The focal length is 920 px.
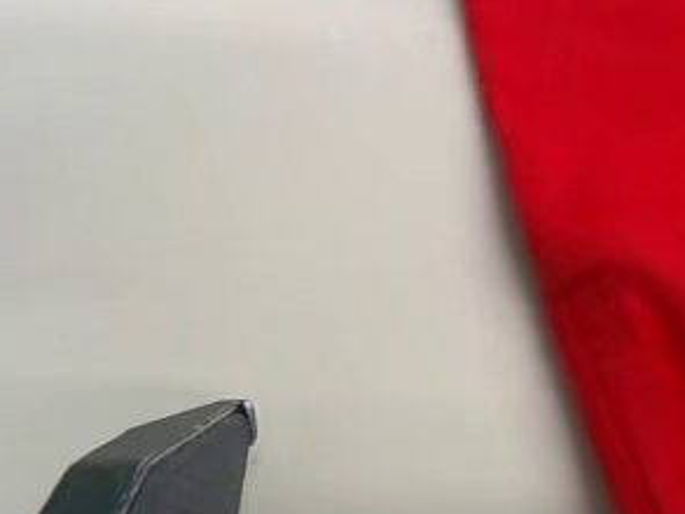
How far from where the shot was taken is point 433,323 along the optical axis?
112 mm

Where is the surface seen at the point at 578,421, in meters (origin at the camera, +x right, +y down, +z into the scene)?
(0.027, 0.019, 0.104)

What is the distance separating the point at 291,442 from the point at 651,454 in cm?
4.1

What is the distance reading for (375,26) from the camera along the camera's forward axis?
139 mm

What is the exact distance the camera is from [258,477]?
0.102m

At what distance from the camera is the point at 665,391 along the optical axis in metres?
0.102

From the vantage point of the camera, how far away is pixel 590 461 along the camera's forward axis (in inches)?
4.00

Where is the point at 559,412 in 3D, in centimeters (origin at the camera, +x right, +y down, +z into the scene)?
(2.5, 1.8, 10.5)

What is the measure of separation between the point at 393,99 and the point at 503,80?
0.016 metres

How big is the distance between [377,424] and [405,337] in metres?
0.012

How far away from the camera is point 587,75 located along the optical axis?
0.132 m

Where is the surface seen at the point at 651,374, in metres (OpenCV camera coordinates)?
(0.036, 0.014, 0.103)

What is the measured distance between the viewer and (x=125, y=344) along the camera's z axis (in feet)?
0.368

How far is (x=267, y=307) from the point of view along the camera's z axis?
11.4 centimetres

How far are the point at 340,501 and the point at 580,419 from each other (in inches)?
1.16

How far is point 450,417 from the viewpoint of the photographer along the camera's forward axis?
105 millimetres

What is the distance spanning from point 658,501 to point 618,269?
28mm

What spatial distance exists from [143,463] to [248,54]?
78 millimetres
